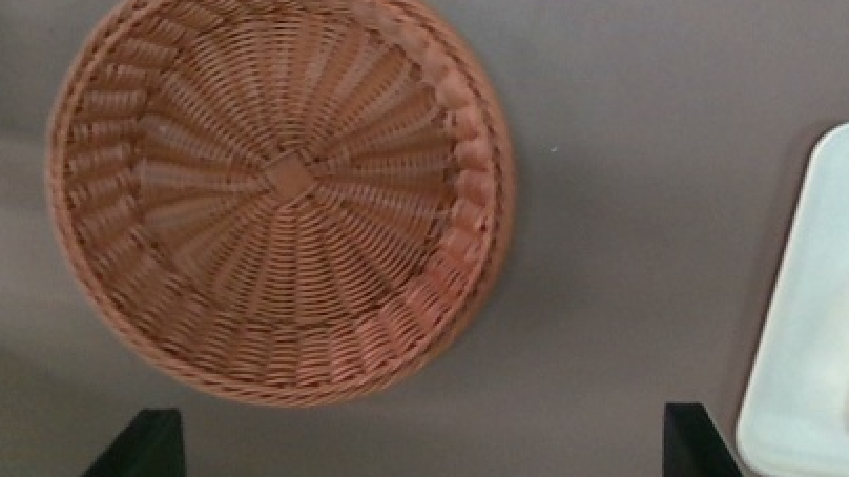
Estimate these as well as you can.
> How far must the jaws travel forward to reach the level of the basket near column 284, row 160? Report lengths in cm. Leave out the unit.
39.1
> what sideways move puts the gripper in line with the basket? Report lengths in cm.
left: 11.8
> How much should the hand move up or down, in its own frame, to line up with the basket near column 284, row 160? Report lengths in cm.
down: 4.1
